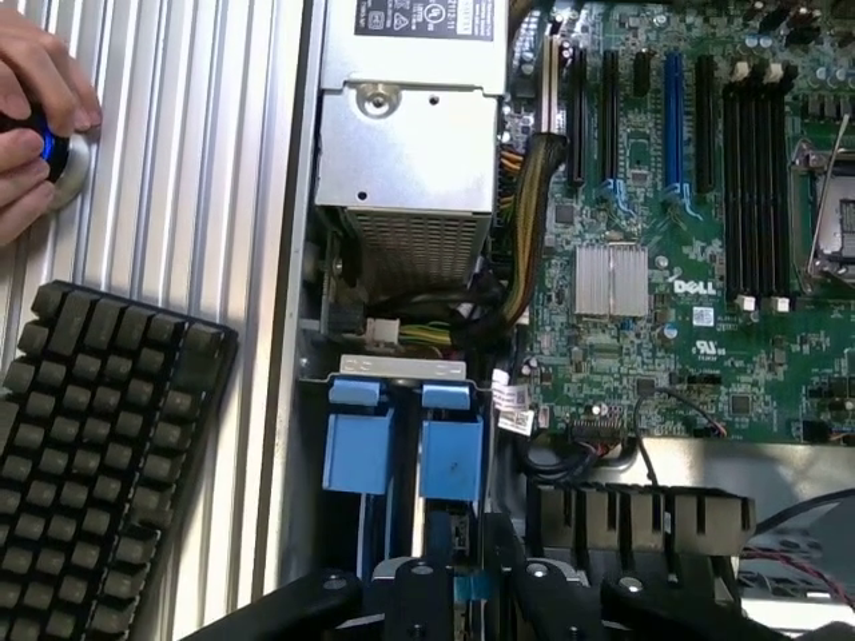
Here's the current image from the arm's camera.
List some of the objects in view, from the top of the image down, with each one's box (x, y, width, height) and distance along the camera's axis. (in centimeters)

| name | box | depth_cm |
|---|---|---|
| silver heat sink | [315, 0, 193, 299] | 18.6 |
| green motherboard | [505, 3, 350, 443] | 31.6 |
| black memory slot | [566, 47, 22, 143] | 33.6 |
| black memory slot | [598, 51, 21, 131] | 33.8 |
| black memory slot | [695, 55, 21, 139] | 33.4 |
| black memory slot | [723, 85, 21, 215] | 33.1 |
| black memory slot | [739, 85, 20, 210] | 33.2 |
| black memory slot | [753, 87, 23, 209] | 33.1 |
| black memory slot | [770, 89, 21, 209] | 32.9 |
| black cable bundle | [450, 134, 116, 215] | 25.4 |
| silver heat sink | [574, 244, 75, 74] | 31.8 |
| black keyboard | [0, 282, 236, 359] | 30.6 |
| black cable bundle | [513, 437, 87, 48] | 30.5 |

